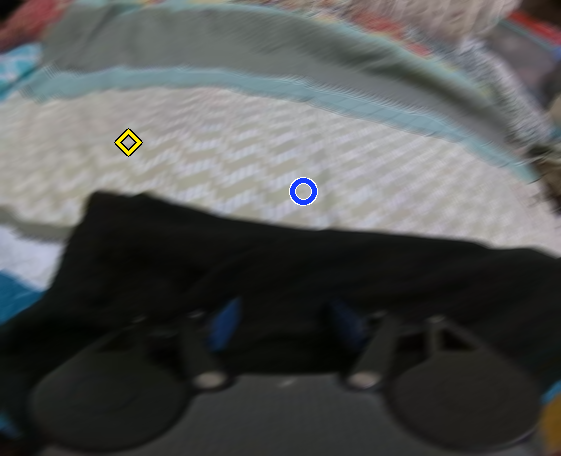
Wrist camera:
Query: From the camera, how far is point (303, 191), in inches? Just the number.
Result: 8.8
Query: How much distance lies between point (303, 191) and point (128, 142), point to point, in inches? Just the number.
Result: 6.8
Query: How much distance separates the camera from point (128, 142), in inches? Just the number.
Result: 8.0
